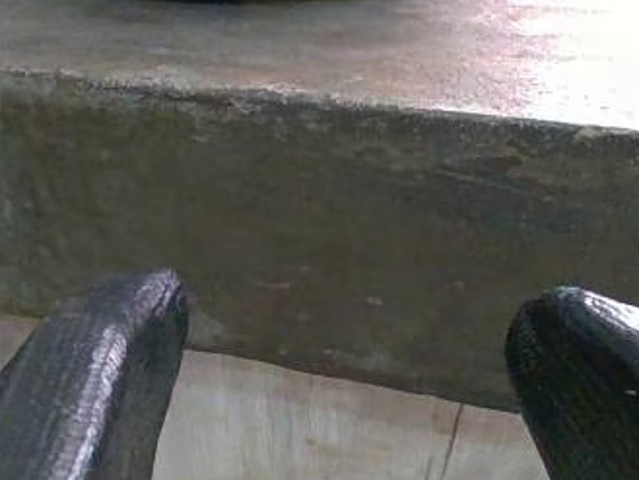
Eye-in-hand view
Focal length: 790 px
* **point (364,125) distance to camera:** 16.6 cm.
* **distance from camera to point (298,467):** 26.3 cm.
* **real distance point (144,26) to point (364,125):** 8.3 cm.
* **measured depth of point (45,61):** 19.2 cm.
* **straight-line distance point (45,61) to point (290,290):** 8.2 cm.
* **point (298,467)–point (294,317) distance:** 8.5 cm.
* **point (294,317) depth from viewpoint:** 19.8 cm.
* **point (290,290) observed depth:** 19.4 cm.
